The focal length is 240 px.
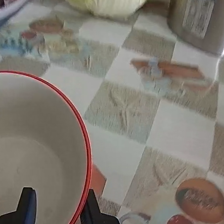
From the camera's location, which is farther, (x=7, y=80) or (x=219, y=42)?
(x=219, y=42)

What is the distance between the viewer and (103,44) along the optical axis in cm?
30.2

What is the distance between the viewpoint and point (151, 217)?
0.584 feet

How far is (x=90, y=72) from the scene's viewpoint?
269 mm

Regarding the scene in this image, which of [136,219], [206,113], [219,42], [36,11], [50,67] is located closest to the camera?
[136,219]

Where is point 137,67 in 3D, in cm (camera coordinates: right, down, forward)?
(3.1, -5.4, 28.1)

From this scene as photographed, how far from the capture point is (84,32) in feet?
1.04

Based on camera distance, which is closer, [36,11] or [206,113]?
[206,113]

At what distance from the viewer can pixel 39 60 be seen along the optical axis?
10.86 inches

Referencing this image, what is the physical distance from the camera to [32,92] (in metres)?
0.14

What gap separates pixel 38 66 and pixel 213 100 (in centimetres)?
21.0

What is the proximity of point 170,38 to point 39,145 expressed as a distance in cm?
25.5

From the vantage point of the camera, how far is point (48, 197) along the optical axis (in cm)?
14.1

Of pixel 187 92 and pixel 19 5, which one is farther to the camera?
pixel 19 5

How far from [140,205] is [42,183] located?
0.08 metres

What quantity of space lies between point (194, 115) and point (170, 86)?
45mm

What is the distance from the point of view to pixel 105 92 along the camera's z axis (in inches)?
9.95

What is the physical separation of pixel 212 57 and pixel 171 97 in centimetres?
11.6

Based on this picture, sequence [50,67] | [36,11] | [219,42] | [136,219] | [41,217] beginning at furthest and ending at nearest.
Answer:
[36,11] → [219,42] → [50,67] → [136,219] → [41,217]

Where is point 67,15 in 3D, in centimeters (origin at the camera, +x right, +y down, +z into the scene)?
(-6.3, -15.2, 34.5)

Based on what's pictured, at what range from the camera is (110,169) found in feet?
0.66

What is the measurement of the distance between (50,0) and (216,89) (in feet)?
0.99

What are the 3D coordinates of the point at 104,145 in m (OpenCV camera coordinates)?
(-0.006, 0.030, 0.214)
